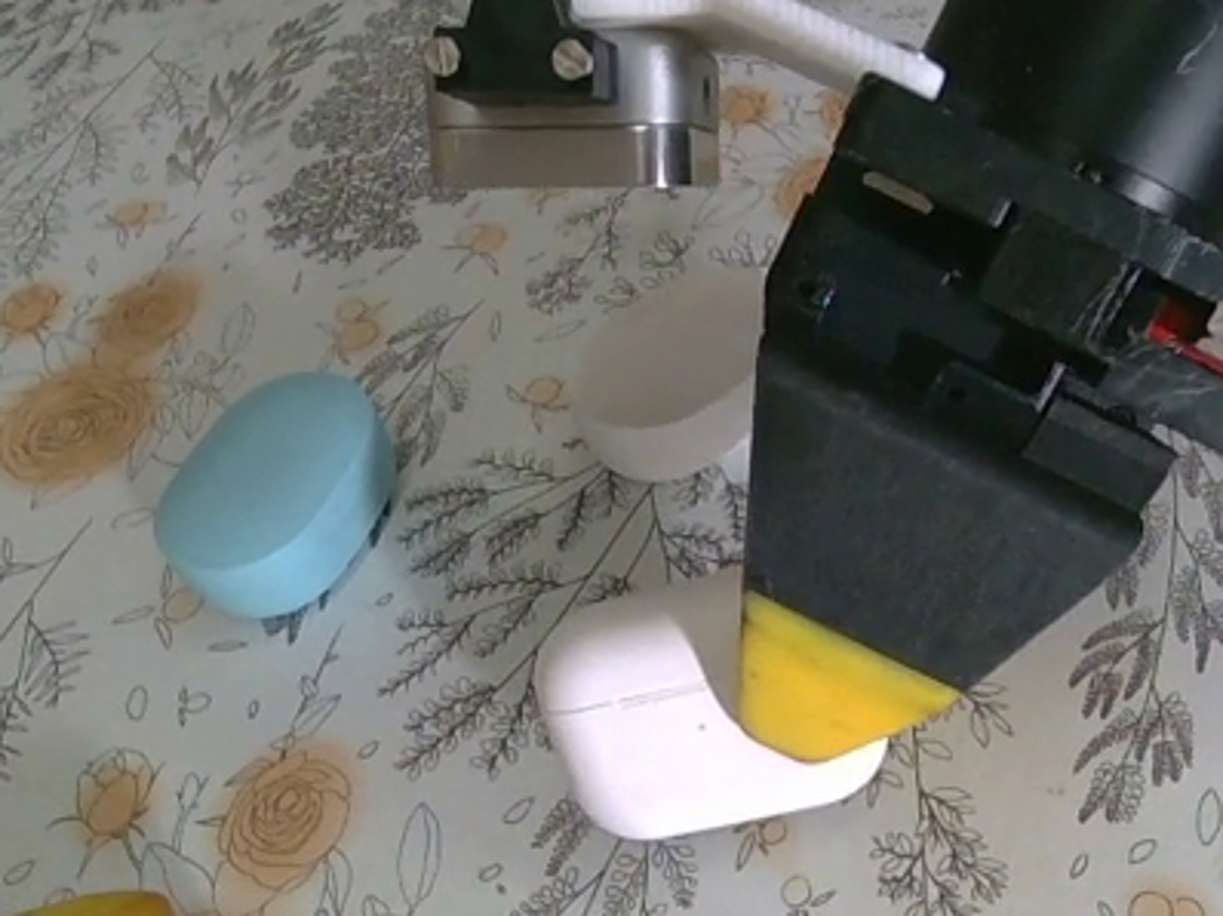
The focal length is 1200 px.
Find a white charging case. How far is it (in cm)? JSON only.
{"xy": [637, 671], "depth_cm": 19.6}
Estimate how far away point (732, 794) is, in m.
0.209
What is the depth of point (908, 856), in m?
0.226
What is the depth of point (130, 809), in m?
0.246
